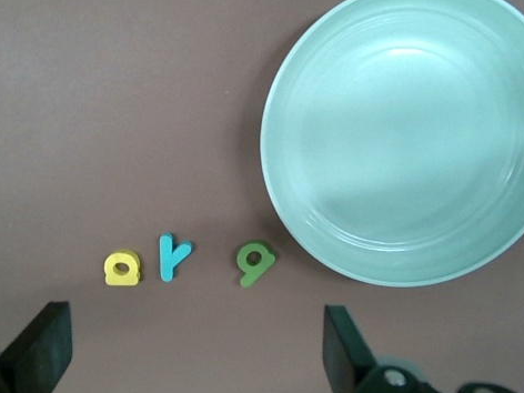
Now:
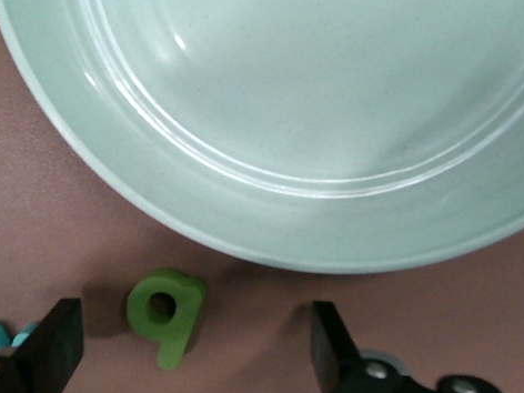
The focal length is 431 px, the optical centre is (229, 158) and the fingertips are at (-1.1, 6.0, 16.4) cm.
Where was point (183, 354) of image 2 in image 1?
[253, 283]
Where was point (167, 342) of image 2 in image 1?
[248, 274]
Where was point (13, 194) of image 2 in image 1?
[209, 163]
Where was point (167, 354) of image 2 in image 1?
[246, 280]
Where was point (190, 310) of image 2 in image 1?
[266, 264]
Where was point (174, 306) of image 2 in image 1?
[260, 259]
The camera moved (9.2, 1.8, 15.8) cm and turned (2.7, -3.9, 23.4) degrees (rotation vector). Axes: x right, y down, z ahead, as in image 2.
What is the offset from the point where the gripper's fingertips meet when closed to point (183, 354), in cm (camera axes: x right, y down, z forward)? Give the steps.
In image 1: (253, 283)
Lens distortion: small
With the camera's turn undone = (253, 283) rotated by (-2.7, 3.9, -23.4) degrees = (335, 280)
Parallax in x = 335 - 183 = 152 px
Pixels from centre = 335 - 229 = 106 px
Depth = (focal length · move right - pixels from centre · move ahead) / parallax = (431 · 9.2 - 106 · 15.8) / 152 = (3965.2 - 1674.8) / 152 = 2290.4 / 152 = 15.1 cm
Right of the camera = (x - centre x) · depth / focal length = (183 - 229) · 15.1 / 431 = -1.6 cm
Down from the camera = (y - centre y) · depth / focal length = (354 - 158) · 15.1 / 431 = 6.9 cm
From the fingertips = (right, down, depth) - fingertips = (-1.6, 6.9, 15.1) - (-1.1, 6.0, 16.4) = (-0.5, 0.9, -1.3) cm
If I closed now, would that point be between the fingertips? yes
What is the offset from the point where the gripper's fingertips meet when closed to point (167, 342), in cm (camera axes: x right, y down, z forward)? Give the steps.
In image 1: (248, 274)
Lens distortion: small
With the camera's turn undone = (248, 274) rotated by (-2.7, 3.9, -23.4) degrees = (327, 273)
Parallax in x = 327 - 167 = 160 px
Pixels from centre = 327 - 229 = 98 px
Depth = (focal length · move right - pixels from centre · move ahead) / parallax = (431 · 9.2 - 98 · 15.8) / 160 = (3965.2 - 1548.4) / 160 = 2416.8 / 160 = 15.1 cm
Right of the camera = (x - centre x) · depth / focal length = (167 - 229) · 15.1 / 431 = -2.2 cm
Down from the camera = (y - centre y) · depth / focal length = (342 - 158) · 15.1 / 431 = 6.4 cm
From the fingertips = (right, down, depth) - fingertips = (-2.2, 6.4, 15.1) - (-1.1, 6.0, 16.4) = (-1.1, 0.4, -1.3) cm
If I closed now, would that point be between the fingertips? yes
